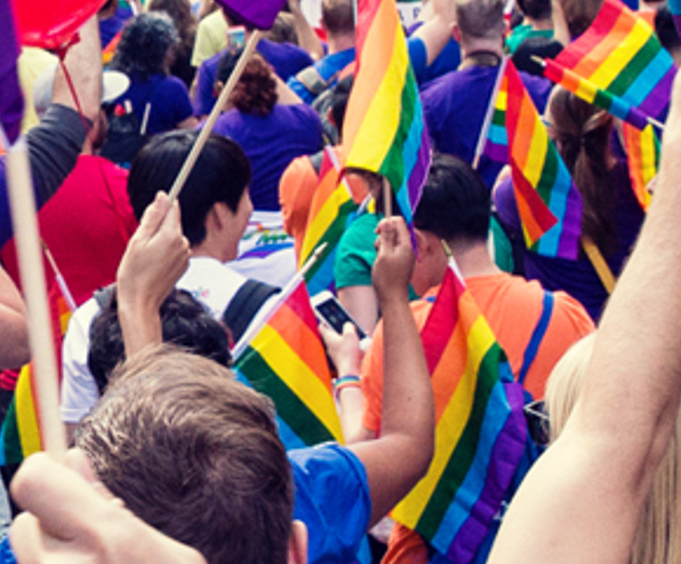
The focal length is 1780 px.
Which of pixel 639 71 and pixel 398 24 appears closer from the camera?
pixel 398 24

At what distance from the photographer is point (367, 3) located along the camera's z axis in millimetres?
4490

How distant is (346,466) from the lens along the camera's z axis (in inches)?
118

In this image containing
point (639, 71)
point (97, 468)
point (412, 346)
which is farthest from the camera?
point (639, 71)

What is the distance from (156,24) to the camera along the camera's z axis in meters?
8.39

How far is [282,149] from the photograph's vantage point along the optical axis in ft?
23.7

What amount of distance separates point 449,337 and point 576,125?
236 cm

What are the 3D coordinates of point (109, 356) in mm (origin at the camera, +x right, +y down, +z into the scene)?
(-455, 146, 3501)

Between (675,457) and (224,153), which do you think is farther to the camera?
(224,153)

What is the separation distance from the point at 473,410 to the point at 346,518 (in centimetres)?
110

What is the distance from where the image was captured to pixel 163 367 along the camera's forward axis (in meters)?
1.79

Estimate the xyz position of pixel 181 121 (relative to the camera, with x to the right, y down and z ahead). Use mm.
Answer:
(-782, -793, 8802)

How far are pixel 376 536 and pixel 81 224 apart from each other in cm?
156

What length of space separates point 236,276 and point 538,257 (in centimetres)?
233

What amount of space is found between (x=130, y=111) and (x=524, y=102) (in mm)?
3075

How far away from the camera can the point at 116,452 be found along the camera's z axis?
164 cm

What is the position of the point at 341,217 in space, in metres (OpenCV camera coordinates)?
(0.00, -0.15, 4.26)

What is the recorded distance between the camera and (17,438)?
4091 mm

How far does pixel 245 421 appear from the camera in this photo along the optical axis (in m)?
1.67

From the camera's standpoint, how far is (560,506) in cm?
176

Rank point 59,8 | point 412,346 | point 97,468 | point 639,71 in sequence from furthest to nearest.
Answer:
point 639,71 → point 59,8 → point 412,346 → point 97,468

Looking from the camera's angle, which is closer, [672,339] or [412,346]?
[672,339]

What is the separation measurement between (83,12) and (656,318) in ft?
8.38
